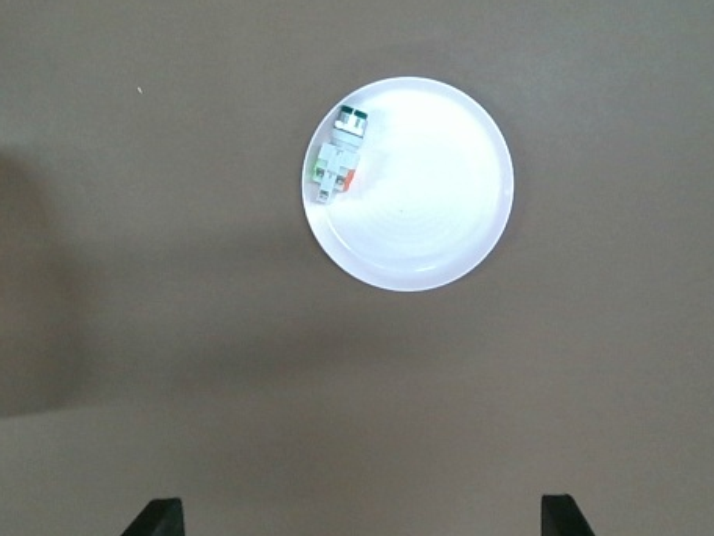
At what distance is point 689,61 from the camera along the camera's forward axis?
19.80 inches

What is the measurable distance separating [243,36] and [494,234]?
27.8 cm

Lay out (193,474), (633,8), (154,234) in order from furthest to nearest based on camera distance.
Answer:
(193,474)
(154,234)
(633,8)

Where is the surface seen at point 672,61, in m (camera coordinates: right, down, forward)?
(0.271, -0.177, 0.505)

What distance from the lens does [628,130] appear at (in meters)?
0.519

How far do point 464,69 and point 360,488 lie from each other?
0.412 metres

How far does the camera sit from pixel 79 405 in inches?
24.35

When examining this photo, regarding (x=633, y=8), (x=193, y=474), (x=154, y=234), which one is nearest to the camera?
(x=633, y=8)

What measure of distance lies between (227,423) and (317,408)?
0.091 metres

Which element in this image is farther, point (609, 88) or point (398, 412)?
point (398, 412)

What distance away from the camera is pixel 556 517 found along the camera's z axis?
13.2 cm

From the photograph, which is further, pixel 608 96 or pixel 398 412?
pixel 398 412

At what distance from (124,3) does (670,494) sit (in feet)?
2.253

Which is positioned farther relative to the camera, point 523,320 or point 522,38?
point 523,320

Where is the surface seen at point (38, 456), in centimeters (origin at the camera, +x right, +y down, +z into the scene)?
(-32.4, 19.3, 63.4)

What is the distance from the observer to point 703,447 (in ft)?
1.845

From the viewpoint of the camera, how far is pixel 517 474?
58.6 cm

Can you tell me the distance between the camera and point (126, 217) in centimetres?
57.8

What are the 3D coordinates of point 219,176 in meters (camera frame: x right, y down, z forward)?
(-0.123, -0.083, 0.563)

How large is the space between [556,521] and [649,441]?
0.511m

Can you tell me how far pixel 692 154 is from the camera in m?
0.516

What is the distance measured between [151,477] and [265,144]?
355mm

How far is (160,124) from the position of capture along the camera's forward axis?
1.836 ft
